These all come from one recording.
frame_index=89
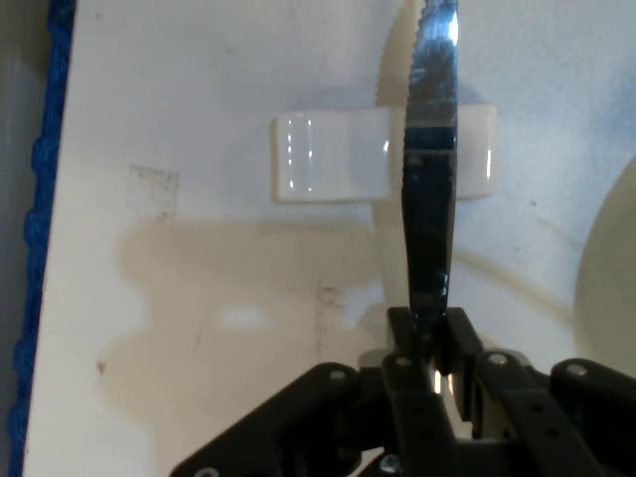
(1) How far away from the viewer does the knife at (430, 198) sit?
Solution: 15.9cm.
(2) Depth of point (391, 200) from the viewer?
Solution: 20.6cm.
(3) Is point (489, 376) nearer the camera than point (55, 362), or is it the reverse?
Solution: Point (489, 376).
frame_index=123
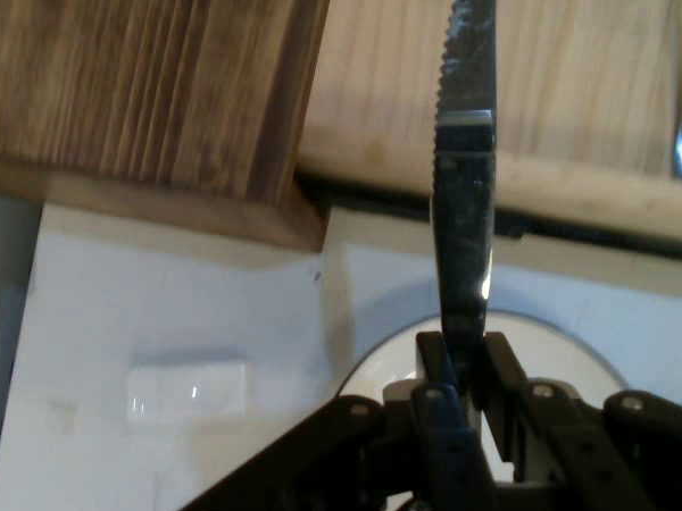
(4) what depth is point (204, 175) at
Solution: 29.3cm.
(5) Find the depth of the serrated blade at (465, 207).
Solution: 15.7cm.
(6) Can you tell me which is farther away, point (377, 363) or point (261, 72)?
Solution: Point (377, 363).
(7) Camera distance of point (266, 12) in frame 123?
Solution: 30.1cm.
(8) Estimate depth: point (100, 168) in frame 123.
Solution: 30.2cm.
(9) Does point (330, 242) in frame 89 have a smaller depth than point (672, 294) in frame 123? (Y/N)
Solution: Y.
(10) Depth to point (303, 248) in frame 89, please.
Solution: 22.1cm.
